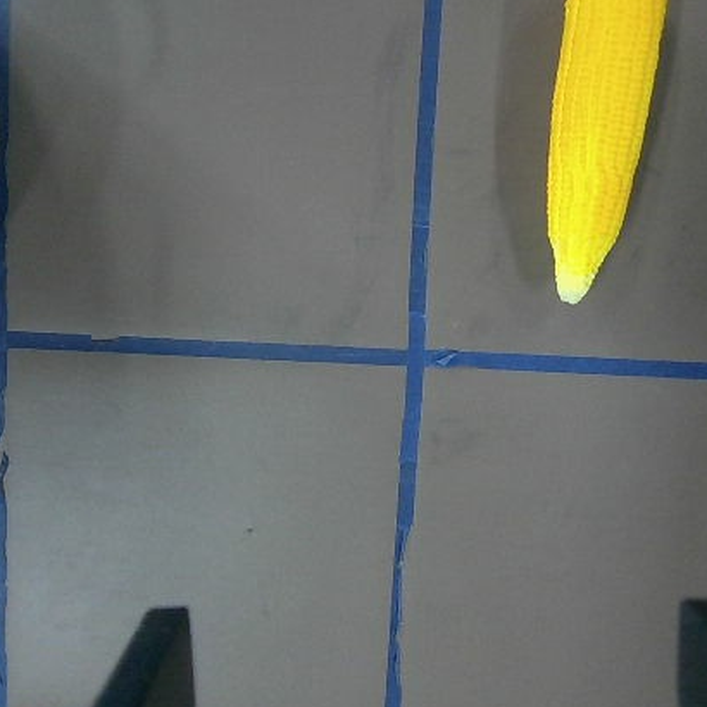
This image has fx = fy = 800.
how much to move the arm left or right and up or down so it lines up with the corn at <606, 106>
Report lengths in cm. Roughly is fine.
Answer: 10 centimetres to the right and 15 centimetres up, roughly.
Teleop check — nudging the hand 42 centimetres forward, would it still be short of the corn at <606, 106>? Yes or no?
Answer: No
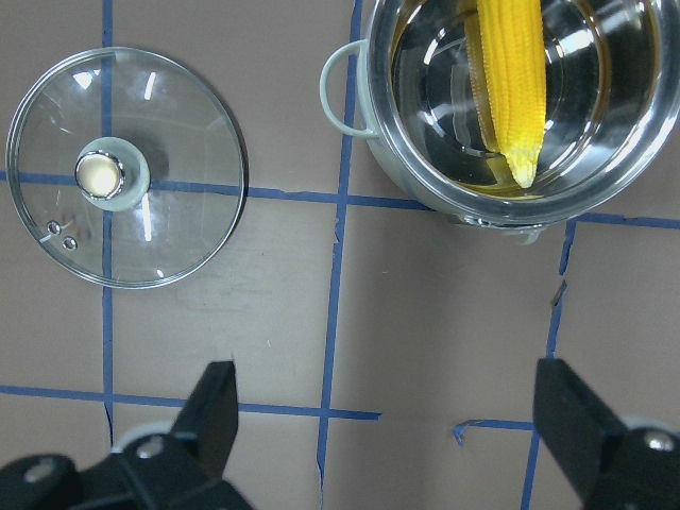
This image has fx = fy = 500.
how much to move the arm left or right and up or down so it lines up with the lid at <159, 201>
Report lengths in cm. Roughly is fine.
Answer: 21 centimetres to the left and 2 centimetres up, roughly.
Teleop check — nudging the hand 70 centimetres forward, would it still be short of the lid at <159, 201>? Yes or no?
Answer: No
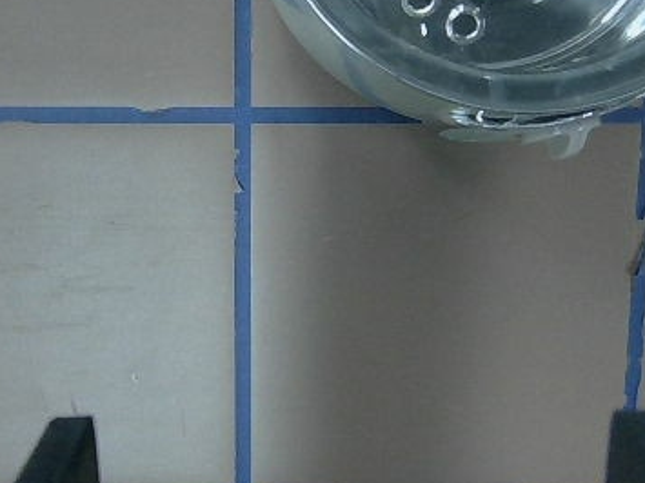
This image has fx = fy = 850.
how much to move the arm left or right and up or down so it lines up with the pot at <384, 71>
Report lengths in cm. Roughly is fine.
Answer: 2 centimetres to the right and 6 centimetres up, roughly.
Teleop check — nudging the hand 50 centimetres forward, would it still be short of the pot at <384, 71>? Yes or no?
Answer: No
